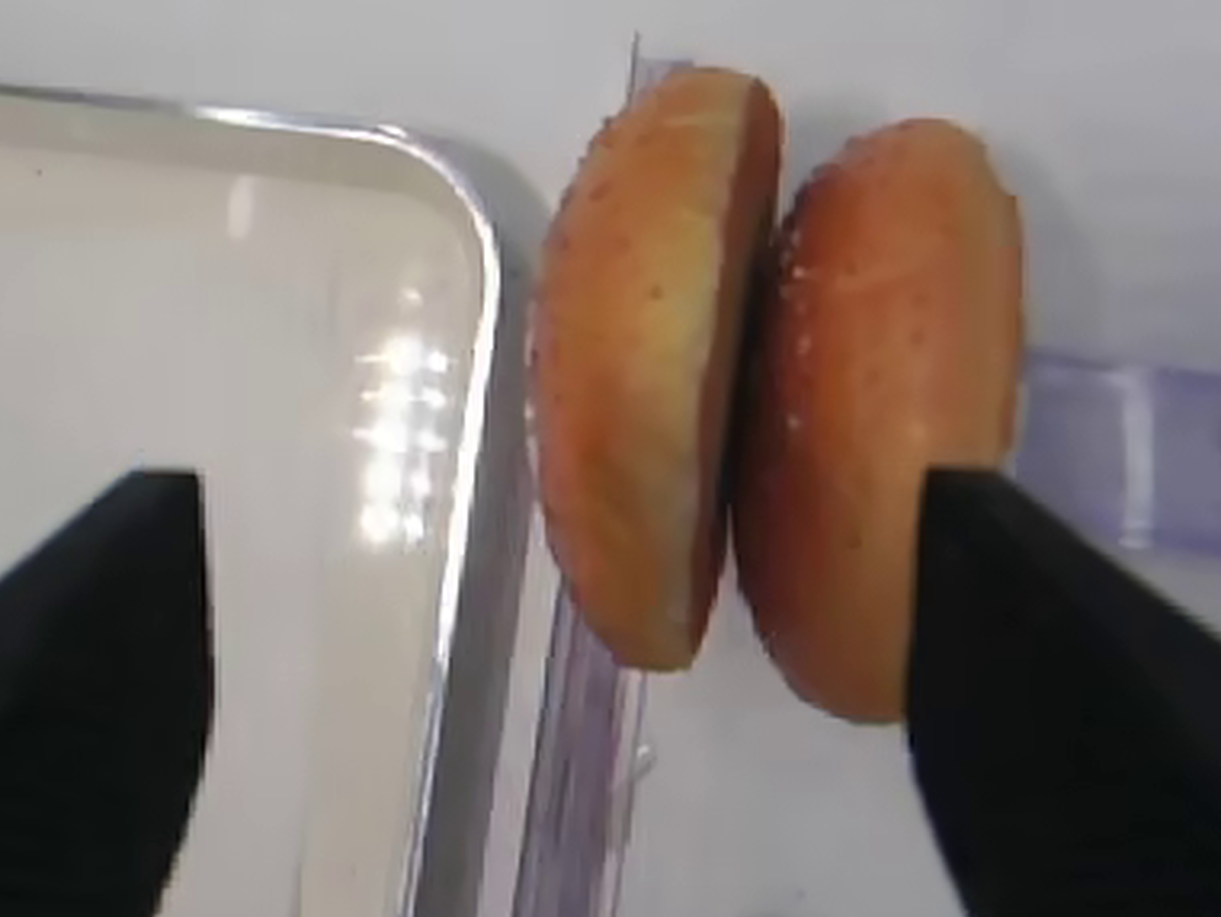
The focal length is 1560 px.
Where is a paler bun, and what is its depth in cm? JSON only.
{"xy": [652, 363], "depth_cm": 19.7}
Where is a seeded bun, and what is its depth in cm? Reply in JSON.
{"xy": [882, 415], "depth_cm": 20.8}
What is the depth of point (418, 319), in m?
0.314
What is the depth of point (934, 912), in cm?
29.0
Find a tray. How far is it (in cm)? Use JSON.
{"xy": [443, 492], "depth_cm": 31.0}
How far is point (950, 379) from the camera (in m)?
0.206
